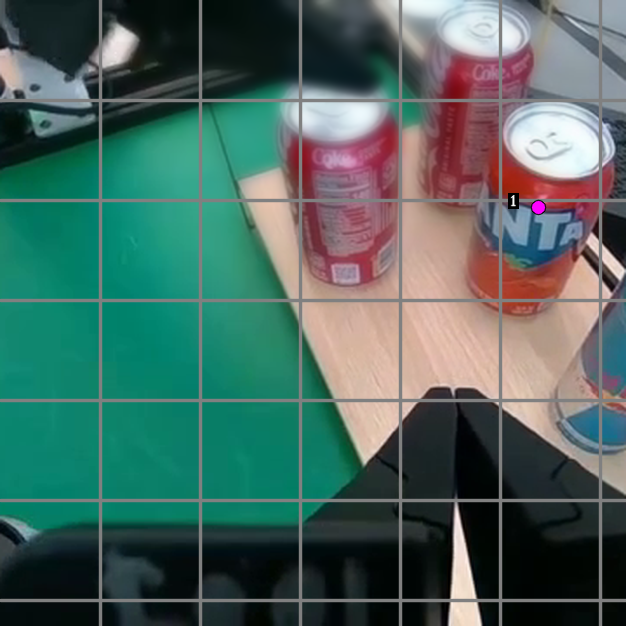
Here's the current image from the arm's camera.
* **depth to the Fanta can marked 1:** 0.27 meters.
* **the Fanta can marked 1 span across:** 0.06 meters.
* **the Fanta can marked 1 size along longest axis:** 0.13 meters.
